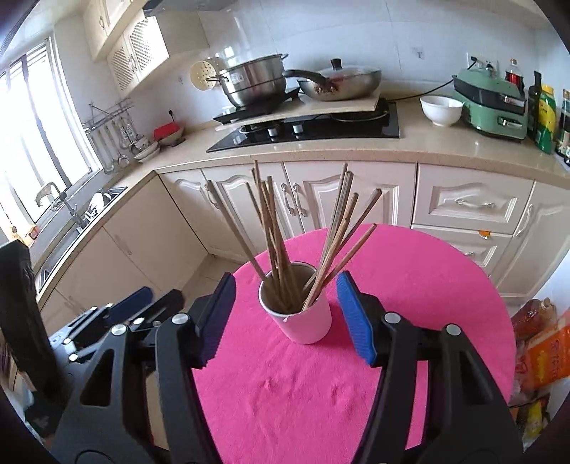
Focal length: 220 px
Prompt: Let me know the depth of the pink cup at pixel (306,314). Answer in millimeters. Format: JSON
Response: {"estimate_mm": 228}

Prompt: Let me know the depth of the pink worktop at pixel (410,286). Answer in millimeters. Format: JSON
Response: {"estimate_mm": 304}

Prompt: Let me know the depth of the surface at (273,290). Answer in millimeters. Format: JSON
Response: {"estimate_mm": 267}

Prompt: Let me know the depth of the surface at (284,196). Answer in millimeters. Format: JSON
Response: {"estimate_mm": 736}

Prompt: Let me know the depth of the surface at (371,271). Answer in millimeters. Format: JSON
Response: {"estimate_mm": 347}

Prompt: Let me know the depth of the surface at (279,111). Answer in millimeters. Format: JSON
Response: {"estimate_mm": 734}

